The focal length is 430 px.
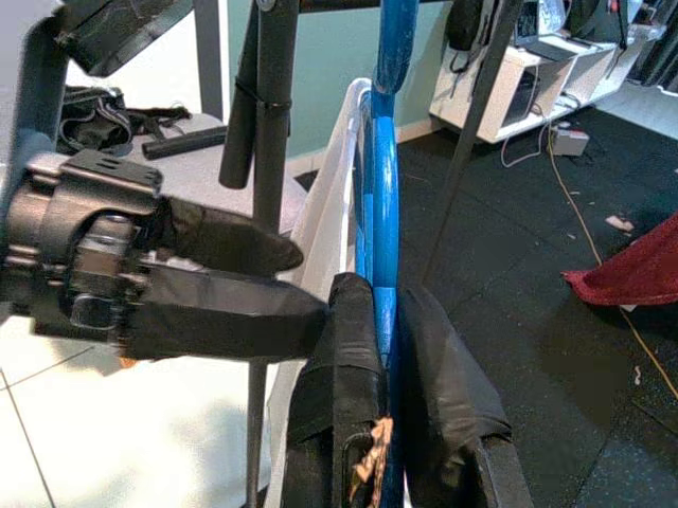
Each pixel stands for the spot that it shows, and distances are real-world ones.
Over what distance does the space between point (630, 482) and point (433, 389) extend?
42.88 inches

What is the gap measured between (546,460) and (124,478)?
2.724 ft

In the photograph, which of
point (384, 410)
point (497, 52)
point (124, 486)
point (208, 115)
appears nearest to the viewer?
point (384, 410)

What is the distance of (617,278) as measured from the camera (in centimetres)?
115.4

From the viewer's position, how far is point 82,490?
769 mm

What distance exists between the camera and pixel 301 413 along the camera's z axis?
0.07 m

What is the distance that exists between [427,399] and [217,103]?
1.20m

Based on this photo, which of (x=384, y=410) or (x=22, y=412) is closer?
(x=384, y=410)

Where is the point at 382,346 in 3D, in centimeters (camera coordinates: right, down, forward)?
(0.8, 1.8, 8.2)

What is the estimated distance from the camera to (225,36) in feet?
3.46

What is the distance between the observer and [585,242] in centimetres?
145.3

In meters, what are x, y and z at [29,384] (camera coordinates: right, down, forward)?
(-0.644, 0.279, 0.884)

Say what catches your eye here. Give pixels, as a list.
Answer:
- blue hanger [380, 191]

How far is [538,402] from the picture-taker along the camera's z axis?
97.9 centimetres

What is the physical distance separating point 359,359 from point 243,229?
0.424 ft

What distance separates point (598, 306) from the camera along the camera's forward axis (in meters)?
1.24

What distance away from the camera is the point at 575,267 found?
1.35m

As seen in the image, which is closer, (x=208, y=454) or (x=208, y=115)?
(x=208, y=454)
